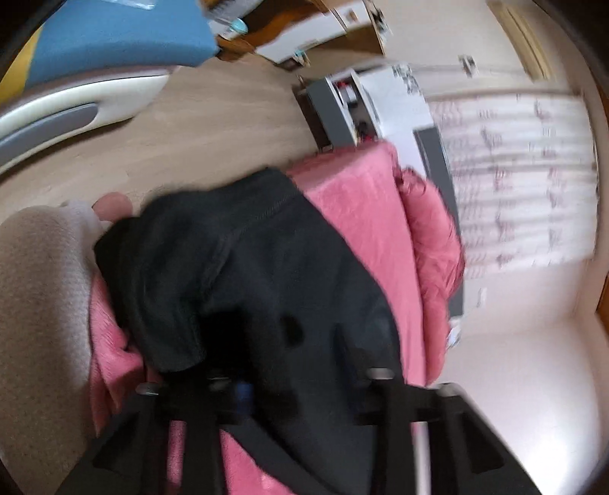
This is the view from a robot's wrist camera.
Input: Is distance camera to the spot at <228, 158> smaller than 30 cm?
A) No
B) Yes
Output: A
Input: Is distance camera to the spot at <374, 95> smaller than 200 cm?
A) No
B) Yes
Output: B
Input: Is distance camera to the spot at <177, 146> smaller than 26 cm?
A) No
B) Yes
Output: A
Input: Is distance camera to the white cabinet @ <381, 102> smaller than 55 cm?
A) Yes
B) No
Output: B
Input: Is distance camera to the pink bed @ <361, 213> smaller than 70 cm?
A) No
B) Yes
Output: B
Input: Is distance camera to the spot at <397, 80> smaller than 88 cm?
A) Yes
B) No
Output: B
Input: the spot at <383, 254> further than 22 cm from cam
A) Yes
B) No
Output: A
